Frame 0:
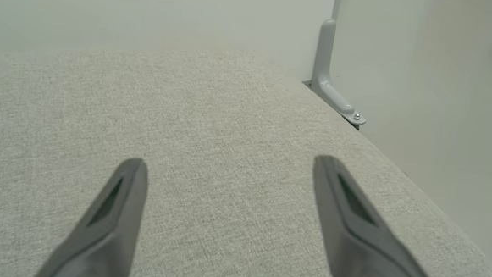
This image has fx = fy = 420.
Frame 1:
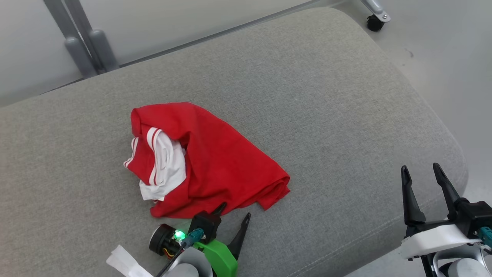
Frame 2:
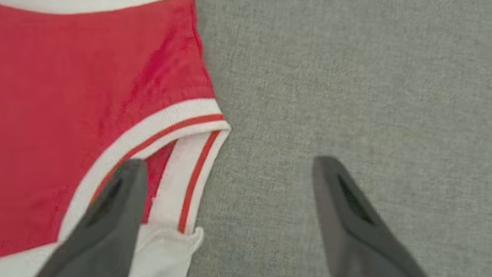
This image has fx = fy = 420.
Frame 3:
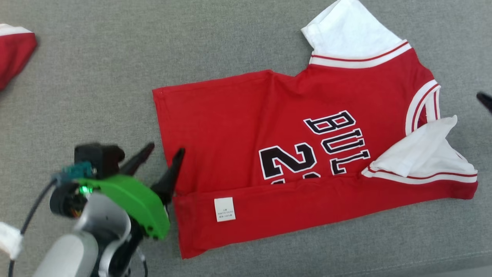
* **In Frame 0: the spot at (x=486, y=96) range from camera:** 5.4 ft
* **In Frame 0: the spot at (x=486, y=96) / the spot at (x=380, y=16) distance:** 2.9 ft
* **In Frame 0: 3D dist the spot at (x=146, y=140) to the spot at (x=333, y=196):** 0.8 ft
